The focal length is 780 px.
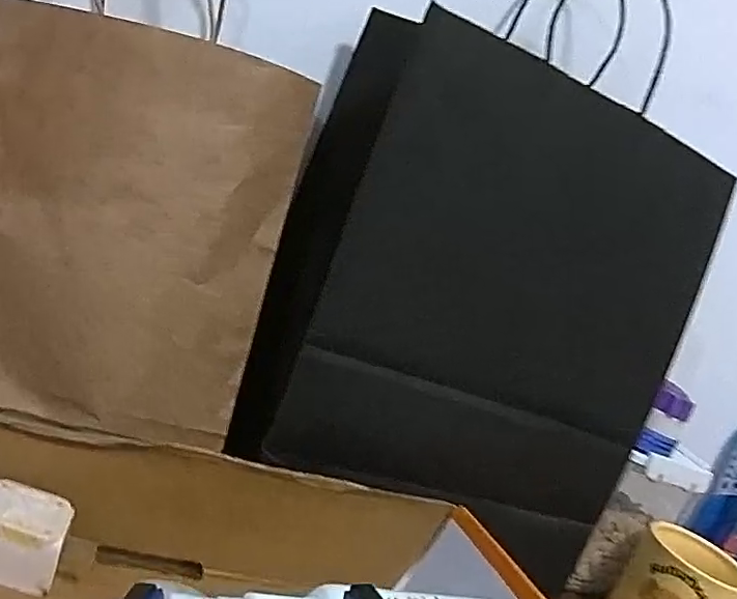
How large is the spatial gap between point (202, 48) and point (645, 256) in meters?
0.293

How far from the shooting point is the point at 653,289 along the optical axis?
1.571 ft

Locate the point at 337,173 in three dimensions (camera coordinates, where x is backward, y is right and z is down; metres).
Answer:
(-0.431, -0.016, -0.071)

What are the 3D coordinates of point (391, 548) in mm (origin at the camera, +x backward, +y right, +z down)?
(-420, 15, 139)

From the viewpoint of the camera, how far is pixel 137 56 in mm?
400

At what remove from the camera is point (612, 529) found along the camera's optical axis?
1.767ft

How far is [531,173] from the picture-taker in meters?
0.435

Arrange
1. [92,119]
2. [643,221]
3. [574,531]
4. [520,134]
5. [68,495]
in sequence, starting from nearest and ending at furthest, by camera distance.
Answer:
[68,495] < [92,119] < [520,134] < [643,221] < [574,531]

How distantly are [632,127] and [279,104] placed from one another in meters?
0.213

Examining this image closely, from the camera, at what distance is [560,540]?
50.5 centimetres

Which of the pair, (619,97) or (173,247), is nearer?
(173,247)

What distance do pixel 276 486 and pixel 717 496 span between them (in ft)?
1.696

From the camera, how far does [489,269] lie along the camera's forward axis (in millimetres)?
439

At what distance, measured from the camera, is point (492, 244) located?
437 mm

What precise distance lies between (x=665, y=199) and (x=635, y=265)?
0.048 metres

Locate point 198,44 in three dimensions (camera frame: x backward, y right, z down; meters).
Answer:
(-0.408, -0.090, -0.144)

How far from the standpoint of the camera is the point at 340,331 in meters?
0.416

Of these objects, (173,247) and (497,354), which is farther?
(497,354)

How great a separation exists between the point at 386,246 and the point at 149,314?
0.441 ft

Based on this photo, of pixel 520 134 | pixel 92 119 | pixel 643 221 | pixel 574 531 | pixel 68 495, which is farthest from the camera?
pixel 574 531

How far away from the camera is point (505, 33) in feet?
1.705

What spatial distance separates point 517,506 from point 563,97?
0.256 m

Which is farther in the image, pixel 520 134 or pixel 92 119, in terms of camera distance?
pixel 520 134
